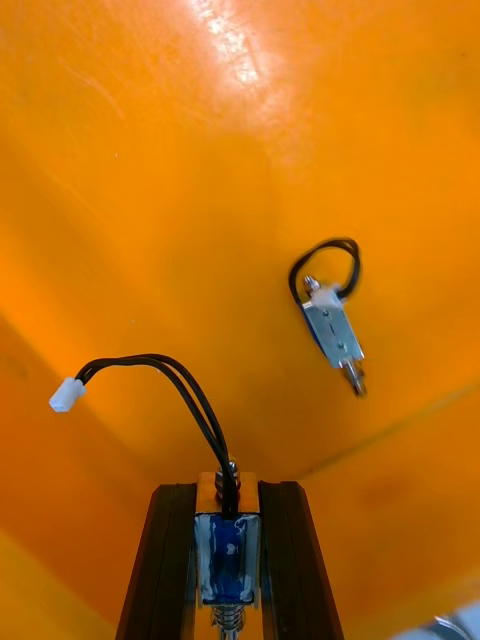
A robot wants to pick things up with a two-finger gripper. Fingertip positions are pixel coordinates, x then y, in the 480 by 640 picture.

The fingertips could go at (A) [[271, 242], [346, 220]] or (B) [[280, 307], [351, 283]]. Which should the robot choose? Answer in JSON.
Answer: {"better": "B", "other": "misses"}

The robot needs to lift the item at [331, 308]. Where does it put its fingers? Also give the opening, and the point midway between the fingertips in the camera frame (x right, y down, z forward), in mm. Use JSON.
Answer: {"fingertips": [[296, 359], [376, 323]], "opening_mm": 36, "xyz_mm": [44, 13, 163]}

